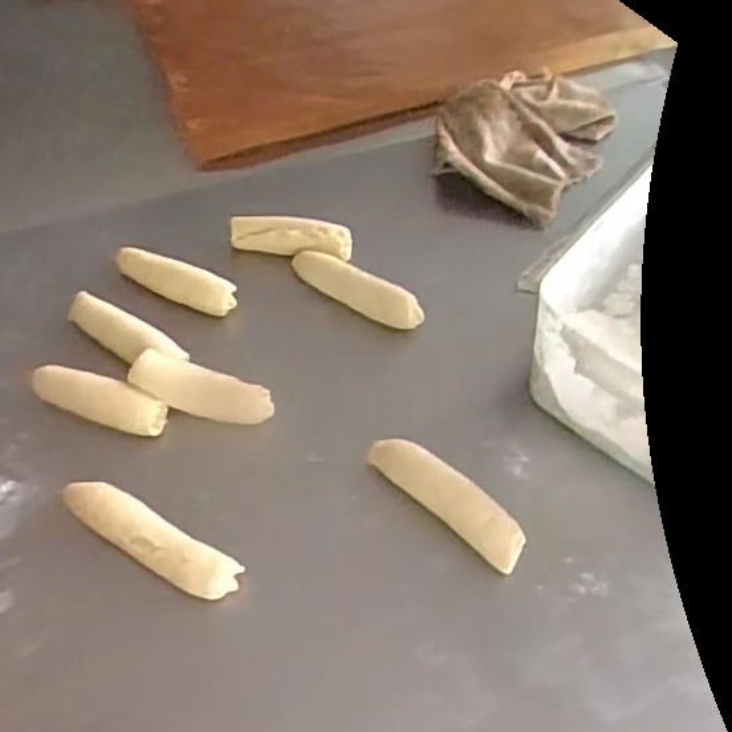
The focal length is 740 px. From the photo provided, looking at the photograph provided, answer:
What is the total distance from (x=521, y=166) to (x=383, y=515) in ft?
1.241

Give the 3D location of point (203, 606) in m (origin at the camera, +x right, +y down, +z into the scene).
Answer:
(-0.104, 0.155, 0.477)

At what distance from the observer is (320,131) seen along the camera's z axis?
80.0 cm

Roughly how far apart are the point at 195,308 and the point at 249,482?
178 millimetres

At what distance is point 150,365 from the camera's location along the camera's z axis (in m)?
0.564

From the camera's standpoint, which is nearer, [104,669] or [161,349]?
[104,669]

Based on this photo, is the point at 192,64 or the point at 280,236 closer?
the point at 280,236

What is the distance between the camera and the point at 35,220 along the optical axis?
76.6 cm

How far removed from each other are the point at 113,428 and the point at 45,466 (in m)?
0.054

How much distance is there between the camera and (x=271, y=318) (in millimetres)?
631

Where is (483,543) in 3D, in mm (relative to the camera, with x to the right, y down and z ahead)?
(76, 114, 478)

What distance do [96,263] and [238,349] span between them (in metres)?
0.176

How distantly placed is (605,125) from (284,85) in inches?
13.93

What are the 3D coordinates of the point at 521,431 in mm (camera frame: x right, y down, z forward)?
(118, 50, 560)

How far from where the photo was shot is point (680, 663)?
449mm

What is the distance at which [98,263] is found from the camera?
0.686 meters

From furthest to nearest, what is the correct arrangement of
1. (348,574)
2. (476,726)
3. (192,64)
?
(192,64) > (348,574) > (476,726)

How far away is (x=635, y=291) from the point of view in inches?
24.86

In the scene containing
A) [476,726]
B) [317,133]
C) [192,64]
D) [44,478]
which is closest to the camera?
[476,726]

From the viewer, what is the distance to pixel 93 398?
0.560 metres

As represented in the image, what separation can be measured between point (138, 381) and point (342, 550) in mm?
204

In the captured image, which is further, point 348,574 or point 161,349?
point 161,349

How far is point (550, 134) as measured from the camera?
744 mm
